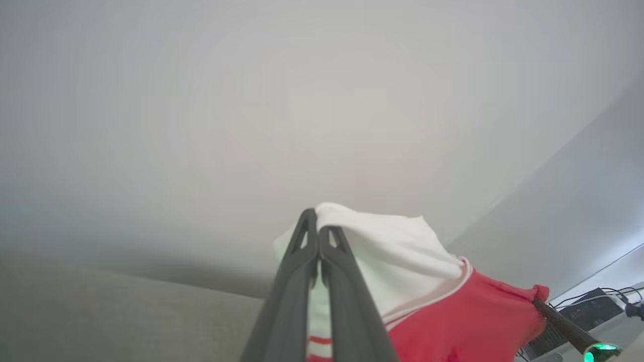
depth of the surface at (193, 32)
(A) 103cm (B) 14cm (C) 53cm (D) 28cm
(D) 28cm
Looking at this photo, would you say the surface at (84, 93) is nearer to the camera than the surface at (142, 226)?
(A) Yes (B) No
(A) Yes
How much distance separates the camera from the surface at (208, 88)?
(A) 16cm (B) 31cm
(B) 31cm
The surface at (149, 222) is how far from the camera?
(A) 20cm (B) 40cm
(B) 40cm
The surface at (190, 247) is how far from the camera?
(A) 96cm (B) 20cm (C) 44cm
(C) 44cm
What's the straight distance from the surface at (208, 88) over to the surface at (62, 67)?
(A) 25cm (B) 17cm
(B) 17cm
